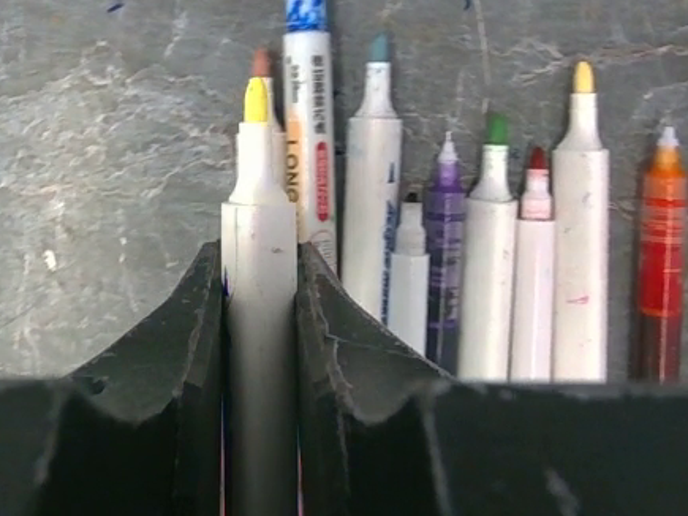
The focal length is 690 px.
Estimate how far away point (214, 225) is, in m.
0.175
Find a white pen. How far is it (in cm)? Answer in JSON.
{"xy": [578, 154], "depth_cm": 16.0}
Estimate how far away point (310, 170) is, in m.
0.163
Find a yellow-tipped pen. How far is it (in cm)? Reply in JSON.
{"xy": [582, 81], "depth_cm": 16.4}
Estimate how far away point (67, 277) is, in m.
0.179
